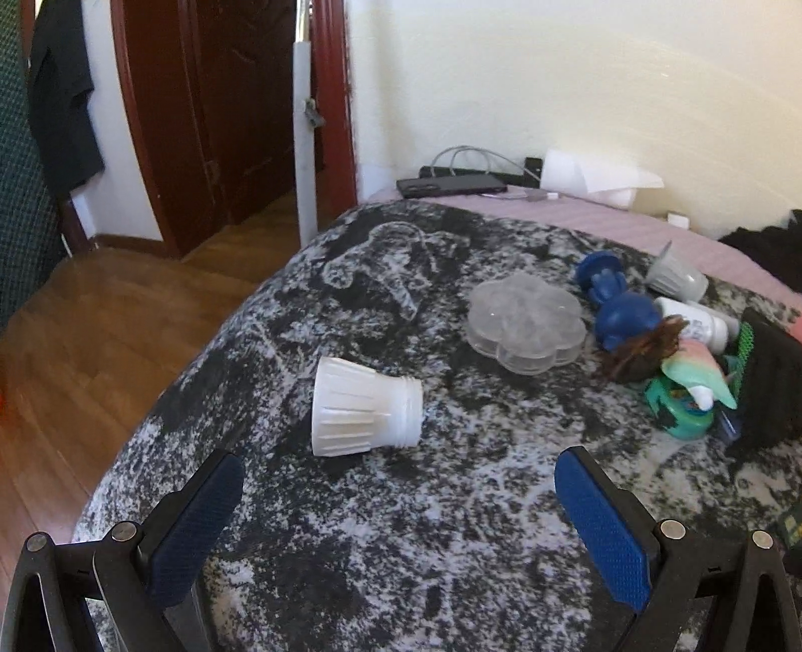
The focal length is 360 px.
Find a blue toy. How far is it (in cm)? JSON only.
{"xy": [614, 301], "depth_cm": 25.5}
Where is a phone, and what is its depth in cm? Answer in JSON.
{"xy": [451, 186], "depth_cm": 51.1}
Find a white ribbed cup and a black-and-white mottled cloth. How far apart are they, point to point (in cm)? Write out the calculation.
White ribbed cup: at (364, 408), depth ≈ 18.5 cm
Black-and-white mottled cloth: at (401, 527), depth ≈ 17.8 cm
Difference in the image plane ≈ 7.0 cm
Depth difference = 18.5 − 17.8 = 0.7 cm
Distance = √(difference in the image plane² + depth difference²) = √(7.0² + 0.7²) = 7.0 cm
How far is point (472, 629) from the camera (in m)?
0.134
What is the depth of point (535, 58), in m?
0.435
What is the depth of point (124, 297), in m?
1.201
